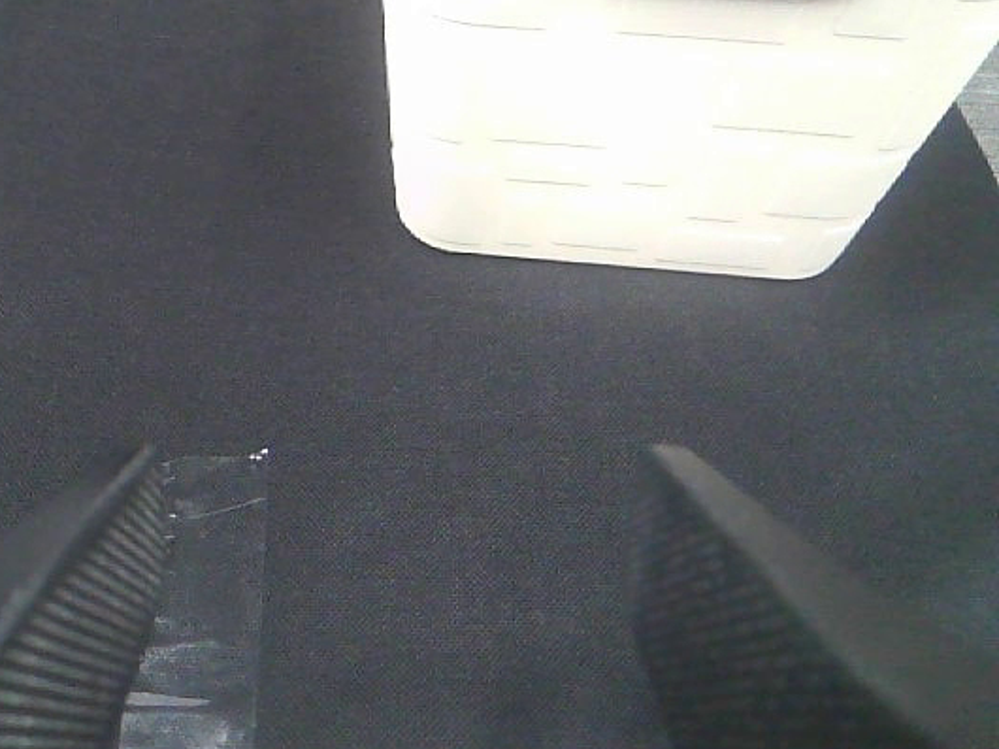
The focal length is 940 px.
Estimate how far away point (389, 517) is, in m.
0.371
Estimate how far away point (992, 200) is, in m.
0.488
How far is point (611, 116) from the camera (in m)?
0.353
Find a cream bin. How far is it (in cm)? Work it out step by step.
Pixel: (641, 76)
Edge pixels: (387, 64), (981, 64)
Size in the image = 981 − 387 = 594 px
True size ≈ 20.1 cm
Distance from the camera = focal length × true size / size in the image = 940 × 20.1 / 594 = 31.8 cm
